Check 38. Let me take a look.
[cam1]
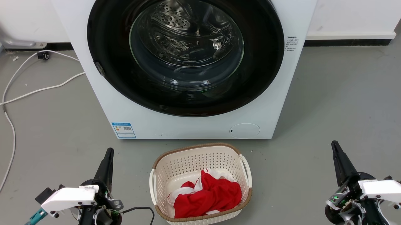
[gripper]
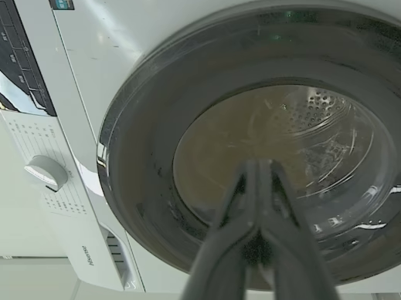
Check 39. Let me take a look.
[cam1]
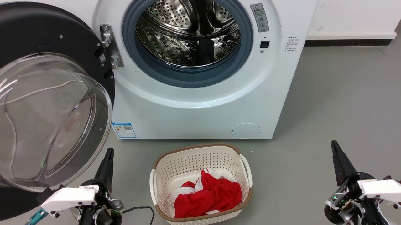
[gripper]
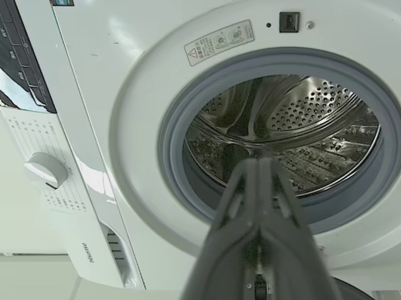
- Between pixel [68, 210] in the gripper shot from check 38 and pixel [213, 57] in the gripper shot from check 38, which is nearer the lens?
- Pixel [213, 57] in the gripper shot from check 38
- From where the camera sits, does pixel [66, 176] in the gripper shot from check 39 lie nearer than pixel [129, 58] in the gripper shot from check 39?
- No
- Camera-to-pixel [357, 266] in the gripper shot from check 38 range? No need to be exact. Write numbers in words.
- Five hundred eighty-five millimetres
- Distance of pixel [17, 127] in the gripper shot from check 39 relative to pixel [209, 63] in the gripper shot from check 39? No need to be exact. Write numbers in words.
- Two hundred seventy-six millimetres
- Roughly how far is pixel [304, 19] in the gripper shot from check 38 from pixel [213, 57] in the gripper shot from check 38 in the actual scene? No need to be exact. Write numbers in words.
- Ninety-four millimetres
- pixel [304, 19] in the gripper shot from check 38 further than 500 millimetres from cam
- No
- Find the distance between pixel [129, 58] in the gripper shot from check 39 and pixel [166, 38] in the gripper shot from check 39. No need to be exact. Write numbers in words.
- Forty-seven millimetres
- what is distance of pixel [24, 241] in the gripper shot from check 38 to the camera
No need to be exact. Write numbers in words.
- One thousand four hundred seventy millimetres
